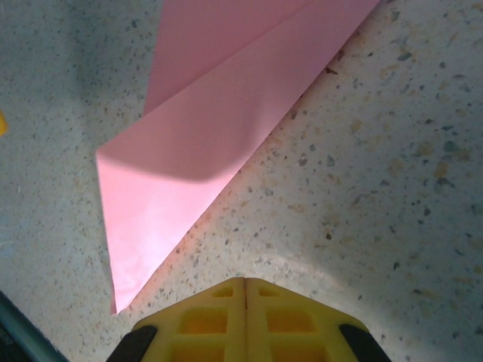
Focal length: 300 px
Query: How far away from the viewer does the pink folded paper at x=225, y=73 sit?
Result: 11.6 cm
